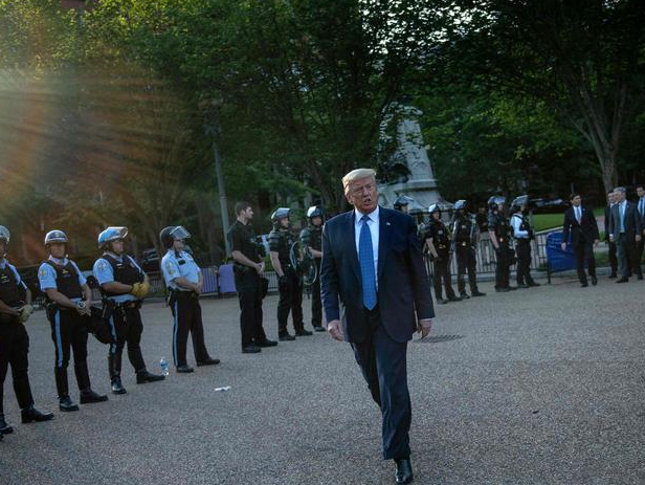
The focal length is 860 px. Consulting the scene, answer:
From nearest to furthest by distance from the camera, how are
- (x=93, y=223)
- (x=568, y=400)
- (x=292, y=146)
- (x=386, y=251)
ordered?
(x=386, y=251)
(x=568, y=400)
(x=292, y=146)
(x=93, y=223)

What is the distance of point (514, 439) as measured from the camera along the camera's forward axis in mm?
5705

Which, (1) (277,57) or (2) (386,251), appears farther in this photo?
(1) (277,57)

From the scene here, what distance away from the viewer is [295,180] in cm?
4399

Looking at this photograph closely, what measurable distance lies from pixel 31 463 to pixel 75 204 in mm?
28521

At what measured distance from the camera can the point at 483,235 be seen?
24.1 meters

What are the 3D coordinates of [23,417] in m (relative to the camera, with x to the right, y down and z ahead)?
(-2.94, 1.72, 8.49)

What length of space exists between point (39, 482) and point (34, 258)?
5667 cm

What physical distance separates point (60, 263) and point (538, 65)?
17.3m

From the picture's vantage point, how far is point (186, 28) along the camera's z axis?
26262 millimetres

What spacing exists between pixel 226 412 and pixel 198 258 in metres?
24.6

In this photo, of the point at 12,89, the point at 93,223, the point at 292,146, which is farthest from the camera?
the point at 93,223

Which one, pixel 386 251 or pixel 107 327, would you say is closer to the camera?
pixel 386 251

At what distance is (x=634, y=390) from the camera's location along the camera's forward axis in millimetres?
6810

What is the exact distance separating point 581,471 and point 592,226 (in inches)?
515

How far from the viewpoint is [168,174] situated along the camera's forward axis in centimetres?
3147

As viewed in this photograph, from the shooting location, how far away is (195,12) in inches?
1006

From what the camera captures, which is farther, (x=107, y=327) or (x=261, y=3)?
(x=261, y=3)

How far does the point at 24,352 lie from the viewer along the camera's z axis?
27.4 ft

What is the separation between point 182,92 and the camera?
2802 cm

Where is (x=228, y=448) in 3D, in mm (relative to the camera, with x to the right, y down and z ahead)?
(-695, 1529, 6383)

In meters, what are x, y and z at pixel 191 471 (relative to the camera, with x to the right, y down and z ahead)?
(-0.89, 1.56, 5.85)

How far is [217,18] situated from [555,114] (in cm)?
1269
